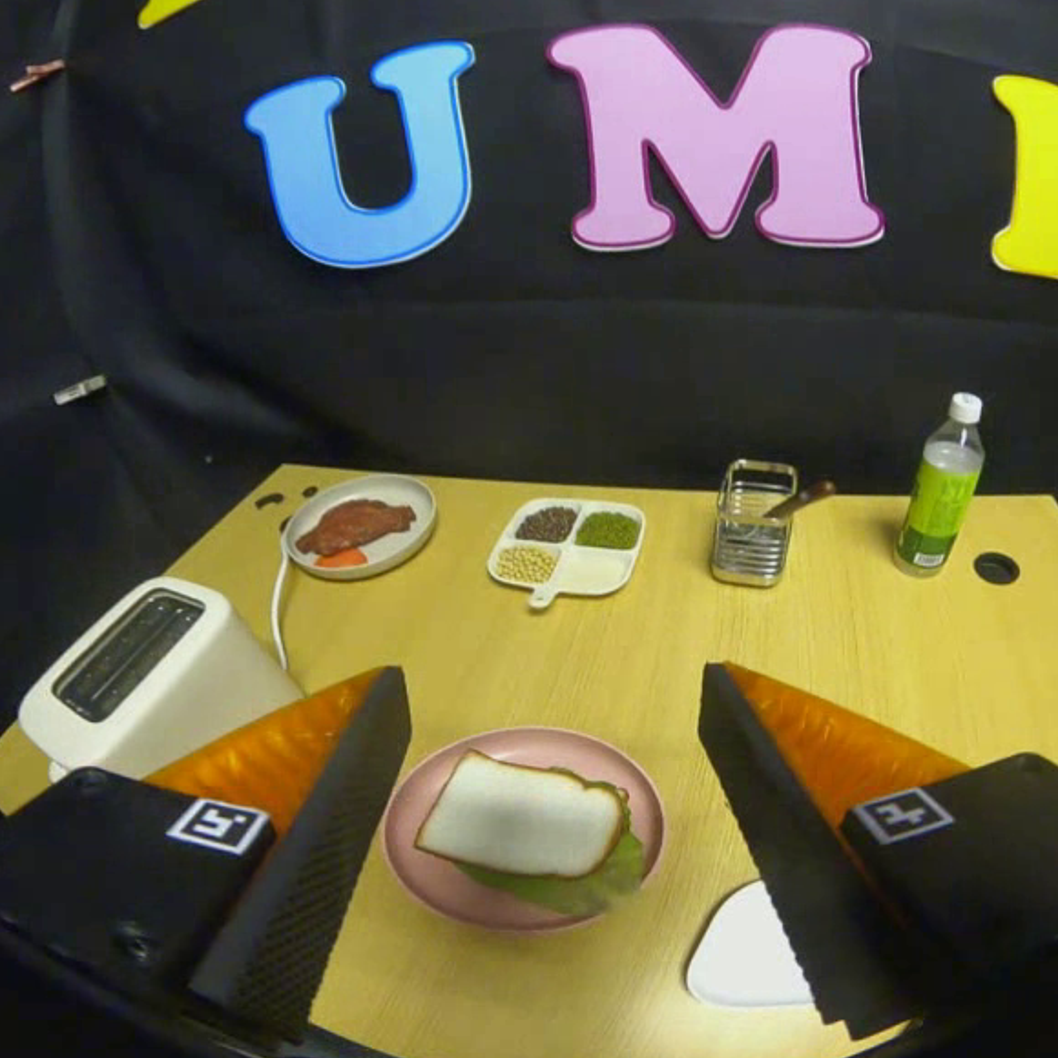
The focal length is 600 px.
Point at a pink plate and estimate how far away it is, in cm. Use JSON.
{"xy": [539, 746], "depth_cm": 39.2}
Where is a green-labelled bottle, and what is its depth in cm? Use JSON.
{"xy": [953, 446], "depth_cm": 46.3}
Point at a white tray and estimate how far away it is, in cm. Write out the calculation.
Location: (588, 570)
Opposite edges: (487, 553), (637, 553)
Apparent size = 637 − 487 = 150 px
Physical size ≈ 16.4 cm
Distance = focal length × physical size ÷ apparent size = 600 × 16.4 ÷ 150 = 65.6 cm
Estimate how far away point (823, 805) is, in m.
0.076
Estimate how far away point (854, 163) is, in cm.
51.2
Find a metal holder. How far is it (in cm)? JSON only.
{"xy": [757, 482], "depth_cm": 59.9}
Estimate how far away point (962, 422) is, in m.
0.457
